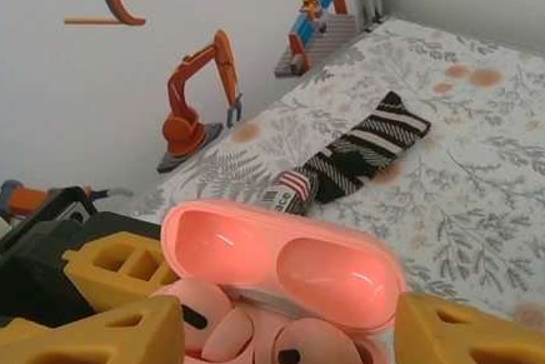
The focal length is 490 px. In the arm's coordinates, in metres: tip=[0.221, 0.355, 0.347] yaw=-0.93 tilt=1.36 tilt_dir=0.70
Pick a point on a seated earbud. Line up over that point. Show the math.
Seated earbud: at (316, 357)
Spot straight below the gripper: (299, 339)
Error right in the image ≈ 0.003 m
Error up in the image ≈ -0.003 m
Image right, in the arm's axes = (cos(yaw), sin(yaw)) = (cos(-0.93), sin(-0.93)) = (0.598, -0.802)
Image up, in the arm's axes = (-sin(yaw), cos(yaw)) = (0.802, 0.598)
Move = error right · image right + error up · image up = 0.003 · (0.598, -0.802) + (-0.003) · (0.802, 0.598) = (-0.001, -0.004) m
Goal = tip + move = (0.221, 0.355) + (-0.001, -0.004) = (0.220, 0.351) m
Length of the move = √((-0.001)² + (-0.004)²) = 0.004 m
Lined up before moving (within 0.02 m)? 0.004 < 0.02, so yes
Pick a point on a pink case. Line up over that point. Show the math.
Pink case: at (289, 267)
Spot straight below the gripper: (299, 339)
Error right in the image ≈ -0.003 m
Error up in the image ≈ 0.018 m
Image right, in the arm's axes = (cos(yaw), sin(yaw)) = (cos(-0.93), sin(-0.93)) = (0.598, -0.802)
Image up, in the arm's axes = (-sin(yaw), cos(yaw)) = (0.802, 0.598)
Move = error right · image right + error up · image up = -0.003 · (0.598, -0.802) + 0.018 · (0.802, 0.598) = (0.013, 0.013) m
Goal = tip + move = (0.221, 0.355) + (0.013, 0.013) = (0.234, 0.368) m
Length of the move = √(0.013² + 0.013²) = 0.018 m
Lined up before moving (within 0.02 m)? 0.018 < 0.02, so yes
